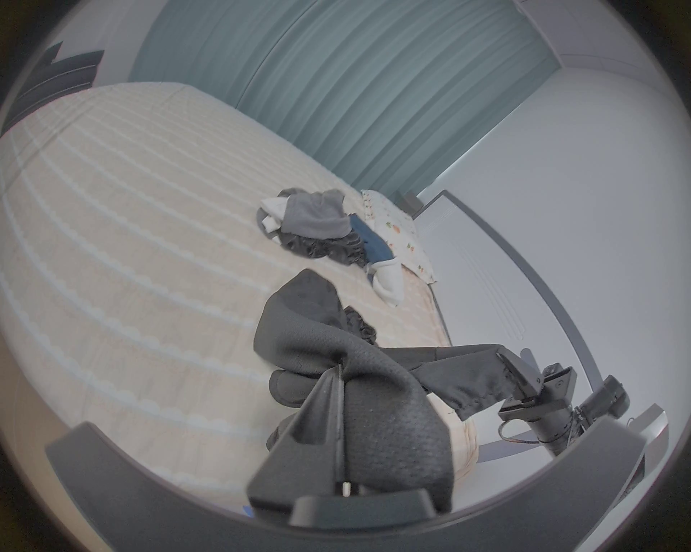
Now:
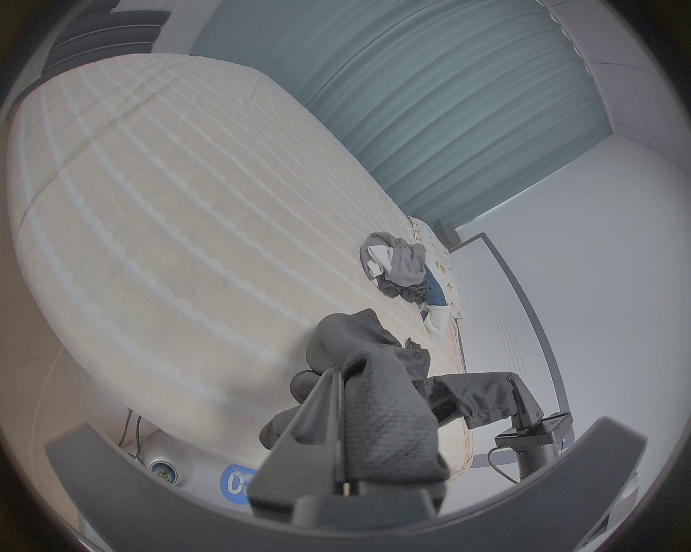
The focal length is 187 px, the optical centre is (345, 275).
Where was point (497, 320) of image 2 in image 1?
[476, 273]
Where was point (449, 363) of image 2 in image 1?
[423, 334]
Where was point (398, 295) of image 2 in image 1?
[324, 256]
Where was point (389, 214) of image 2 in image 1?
[327, 185]
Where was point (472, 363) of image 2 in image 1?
[456, 330]
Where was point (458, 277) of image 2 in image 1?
[425, 241]
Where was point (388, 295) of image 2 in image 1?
[300, 255]
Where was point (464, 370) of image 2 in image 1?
[448, 341]
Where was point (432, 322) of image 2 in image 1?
[381, 284]
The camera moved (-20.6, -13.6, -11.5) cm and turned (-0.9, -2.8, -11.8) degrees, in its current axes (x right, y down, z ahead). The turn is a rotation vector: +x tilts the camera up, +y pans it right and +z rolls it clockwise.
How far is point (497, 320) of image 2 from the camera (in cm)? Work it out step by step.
Same point in image 1: (476, 273)
Lens distortion: too large to triangulate
Depth by eye: about 81.2 cm
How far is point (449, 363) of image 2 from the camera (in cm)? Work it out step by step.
Same point in image 1: (423, 334)
Lens distortion: too large to triangulate
Depth by eye: about 72.6 cm
